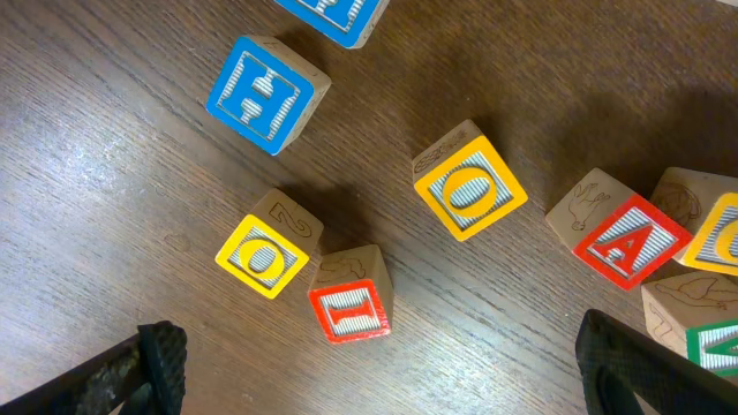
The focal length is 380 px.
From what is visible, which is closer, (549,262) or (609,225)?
(609,225)

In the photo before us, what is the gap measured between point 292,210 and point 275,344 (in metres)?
0.09

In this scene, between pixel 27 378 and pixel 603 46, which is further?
pixel 27 378

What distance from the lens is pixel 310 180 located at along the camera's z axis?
0.556ft

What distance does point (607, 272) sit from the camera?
140 millimetres

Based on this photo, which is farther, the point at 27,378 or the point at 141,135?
the point at 27,378

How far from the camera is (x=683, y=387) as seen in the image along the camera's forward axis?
61 mm

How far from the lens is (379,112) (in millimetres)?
154

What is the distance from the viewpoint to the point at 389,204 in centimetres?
17.1

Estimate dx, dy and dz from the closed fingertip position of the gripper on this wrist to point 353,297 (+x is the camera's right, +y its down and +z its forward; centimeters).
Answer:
(-0.6, 0.4, 6.1)

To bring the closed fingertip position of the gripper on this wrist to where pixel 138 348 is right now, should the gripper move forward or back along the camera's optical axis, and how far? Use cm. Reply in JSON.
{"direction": "back", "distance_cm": 1.8}

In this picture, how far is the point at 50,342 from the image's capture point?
231 millimetres

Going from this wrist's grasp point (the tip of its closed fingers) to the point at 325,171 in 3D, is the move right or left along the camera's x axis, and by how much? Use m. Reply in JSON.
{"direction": "left", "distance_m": 0.019}

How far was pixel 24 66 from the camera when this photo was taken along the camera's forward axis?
161mm

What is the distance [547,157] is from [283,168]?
0.11 m

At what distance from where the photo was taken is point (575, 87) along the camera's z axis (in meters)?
0.14

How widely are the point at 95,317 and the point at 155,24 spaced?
17.2cm

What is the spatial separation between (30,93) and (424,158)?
0.18m

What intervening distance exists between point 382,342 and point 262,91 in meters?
0.14

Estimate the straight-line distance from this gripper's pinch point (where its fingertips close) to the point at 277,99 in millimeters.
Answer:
82

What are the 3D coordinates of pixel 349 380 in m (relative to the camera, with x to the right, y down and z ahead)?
(-0.012, 0.101, 0.217)

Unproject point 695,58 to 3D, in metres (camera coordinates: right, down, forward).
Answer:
(0.119, -0.055, 0.135)

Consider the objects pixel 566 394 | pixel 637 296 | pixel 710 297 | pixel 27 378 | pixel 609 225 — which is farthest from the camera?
pixel 27 378

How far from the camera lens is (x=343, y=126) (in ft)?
0.52

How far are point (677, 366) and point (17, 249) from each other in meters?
0.28

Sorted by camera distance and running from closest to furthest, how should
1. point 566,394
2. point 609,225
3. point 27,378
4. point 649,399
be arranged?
point 649,399 < point 609,225 < point 566,394 < point 27,378

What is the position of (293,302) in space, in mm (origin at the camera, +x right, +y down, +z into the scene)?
(-40, 50, 198)
